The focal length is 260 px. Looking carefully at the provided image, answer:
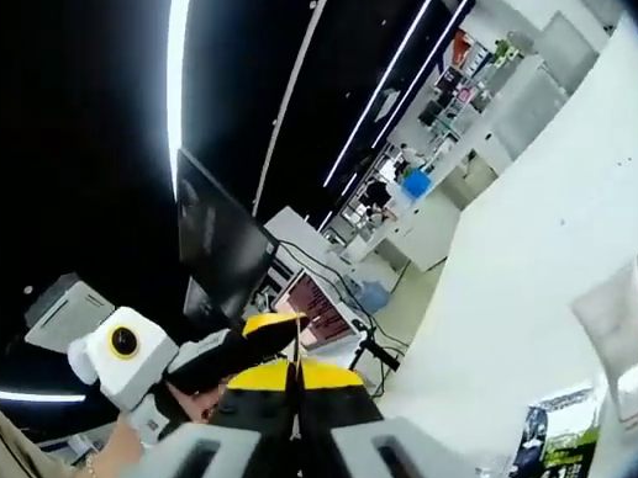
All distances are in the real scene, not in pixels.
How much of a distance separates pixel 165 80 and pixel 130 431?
1831mm

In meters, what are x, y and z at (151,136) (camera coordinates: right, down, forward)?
(-1.361, -0.872, 1.694)

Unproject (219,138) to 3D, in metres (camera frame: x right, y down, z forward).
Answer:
(-1.029, -1.069, 2.440)

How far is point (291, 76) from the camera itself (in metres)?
2.429

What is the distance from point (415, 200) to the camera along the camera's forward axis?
273.3 cm

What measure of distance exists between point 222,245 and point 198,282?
43.8 cm

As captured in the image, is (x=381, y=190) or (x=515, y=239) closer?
(x=515, y=239)

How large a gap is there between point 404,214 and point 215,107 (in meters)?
2.251

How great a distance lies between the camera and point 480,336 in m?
0.412

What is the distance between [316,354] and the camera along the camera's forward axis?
0.819 m

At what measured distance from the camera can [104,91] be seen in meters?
1.071

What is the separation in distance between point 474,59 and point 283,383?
18.339ft

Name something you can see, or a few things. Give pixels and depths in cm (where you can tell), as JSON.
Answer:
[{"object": "monitor", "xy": [217, 228], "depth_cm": 61.2}, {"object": "pale tube", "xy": [616, 333]}, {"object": "green-and-black packet", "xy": [551, 450]}]

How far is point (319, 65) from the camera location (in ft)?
8.754

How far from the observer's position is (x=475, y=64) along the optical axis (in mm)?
3365

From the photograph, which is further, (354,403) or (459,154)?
(459,154)

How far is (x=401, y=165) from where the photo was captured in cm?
520.8

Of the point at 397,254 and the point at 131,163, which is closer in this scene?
the point at 131,163
